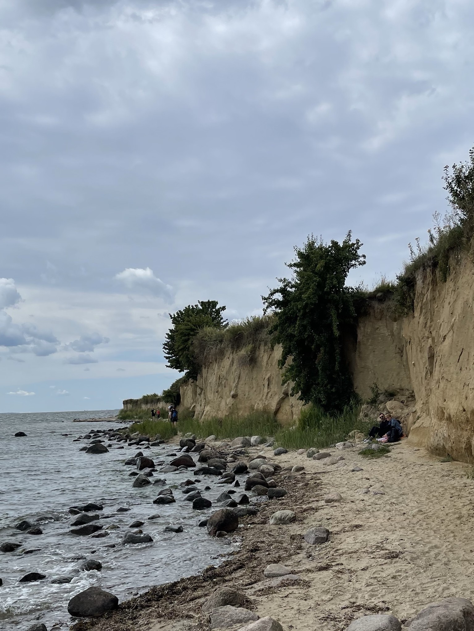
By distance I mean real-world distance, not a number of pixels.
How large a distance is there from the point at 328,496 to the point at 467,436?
322 cm

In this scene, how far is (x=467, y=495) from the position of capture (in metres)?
9.36

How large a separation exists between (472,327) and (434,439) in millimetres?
2928

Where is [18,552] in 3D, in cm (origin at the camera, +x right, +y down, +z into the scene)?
(-378, 411, 957)

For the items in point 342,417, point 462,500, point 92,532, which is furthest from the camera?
point 342,417

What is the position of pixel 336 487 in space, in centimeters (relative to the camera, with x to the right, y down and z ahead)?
(211, 370, 1231)

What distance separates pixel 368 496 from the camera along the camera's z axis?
35.2 feet

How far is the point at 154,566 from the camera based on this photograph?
8363 mm

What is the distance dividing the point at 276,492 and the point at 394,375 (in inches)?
374

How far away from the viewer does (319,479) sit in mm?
13675

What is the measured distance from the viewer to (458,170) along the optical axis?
13.5 meters

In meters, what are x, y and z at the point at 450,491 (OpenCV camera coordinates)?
(3.62, 3.01, 9.89)

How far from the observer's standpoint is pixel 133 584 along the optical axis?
749cm

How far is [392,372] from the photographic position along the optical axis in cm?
2093

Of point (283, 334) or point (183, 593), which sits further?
point (283, 334)

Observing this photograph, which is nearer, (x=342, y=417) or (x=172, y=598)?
(x=172, y=598)

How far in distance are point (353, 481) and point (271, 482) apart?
2.53 meters

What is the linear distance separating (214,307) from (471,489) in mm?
31091

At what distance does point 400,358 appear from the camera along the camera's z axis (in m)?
20.8

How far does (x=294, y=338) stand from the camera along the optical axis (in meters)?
21.8

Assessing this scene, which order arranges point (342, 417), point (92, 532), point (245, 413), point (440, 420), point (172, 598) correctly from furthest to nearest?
point (245, 413)
point (342, 417)
point (440, 420)
point (92, 532)
point (172, 598)

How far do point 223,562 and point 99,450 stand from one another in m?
22.9

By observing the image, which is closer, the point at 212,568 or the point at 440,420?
the point at 212,568
